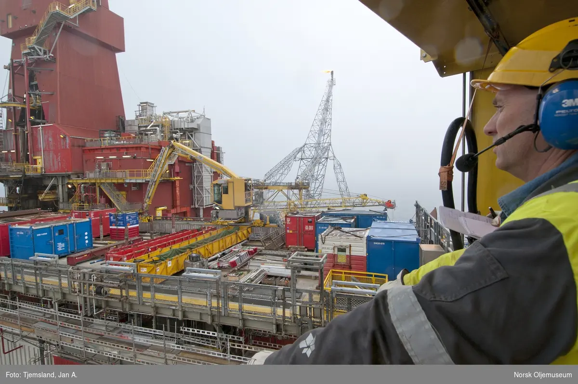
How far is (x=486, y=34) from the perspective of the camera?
3.20m

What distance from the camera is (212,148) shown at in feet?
130

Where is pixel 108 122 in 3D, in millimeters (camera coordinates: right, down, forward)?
(-22518, -8635, 34250)

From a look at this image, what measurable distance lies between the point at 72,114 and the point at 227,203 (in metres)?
23.5

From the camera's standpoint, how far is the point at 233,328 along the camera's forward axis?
1021cm

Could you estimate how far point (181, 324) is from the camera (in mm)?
10383

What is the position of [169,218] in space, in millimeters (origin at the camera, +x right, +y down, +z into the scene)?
(-11815, 2578, 27266)

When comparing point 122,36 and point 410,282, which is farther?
point 122,36

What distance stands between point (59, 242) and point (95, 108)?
2318 cm

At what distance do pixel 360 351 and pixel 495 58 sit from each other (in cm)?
441

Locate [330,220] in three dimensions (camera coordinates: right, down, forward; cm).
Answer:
(257, 180, 1716)

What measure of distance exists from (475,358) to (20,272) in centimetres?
1640

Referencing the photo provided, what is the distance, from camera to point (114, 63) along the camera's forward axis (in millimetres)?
35594

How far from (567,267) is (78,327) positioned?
40.8 feet

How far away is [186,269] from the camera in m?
9.34

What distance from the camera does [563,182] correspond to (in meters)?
1.06

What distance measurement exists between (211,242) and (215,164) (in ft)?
28.3

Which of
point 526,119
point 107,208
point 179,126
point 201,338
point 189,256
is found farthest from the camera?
point 179,126

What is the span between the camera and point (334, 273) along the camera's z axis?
11.1m

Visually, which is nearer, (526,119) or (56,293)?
(526,119)

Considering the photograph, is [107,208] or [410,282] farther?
[107,208]

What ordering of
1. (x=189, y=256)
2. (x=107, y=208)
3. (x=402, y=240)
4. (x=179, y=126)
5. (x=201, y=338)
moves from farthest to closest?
(x=179, y=126), (x=107, y=208), (x=189, y=256), (x=402, y=240), (x=201, y=338)

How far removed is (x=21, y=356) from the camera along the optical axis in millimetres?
12016
